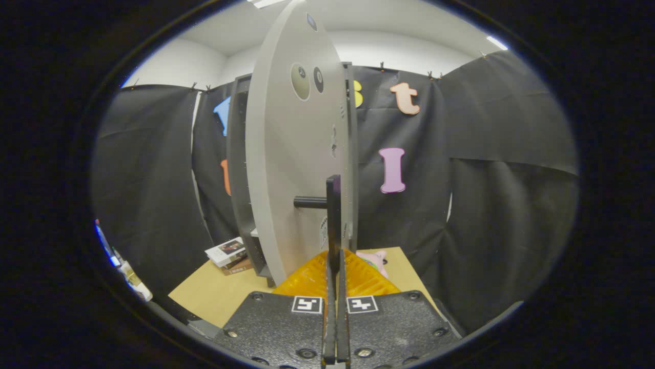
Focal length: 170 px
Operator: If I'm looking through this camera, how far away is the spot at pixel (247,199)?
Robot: 54.9 cm
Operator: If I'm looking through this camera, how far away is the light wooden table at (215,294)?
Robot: 45.9 cm
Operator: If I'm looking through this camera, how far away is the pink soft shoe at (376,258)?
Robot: 71.9 cm
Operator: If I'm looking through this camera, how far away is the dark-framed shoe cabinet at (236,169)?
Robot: 48.7 cm
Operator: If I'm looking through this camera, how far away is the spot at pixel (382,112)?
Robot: 96.5 cm
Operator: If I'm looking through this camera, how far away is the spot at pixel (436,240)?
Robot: 106.9 cm
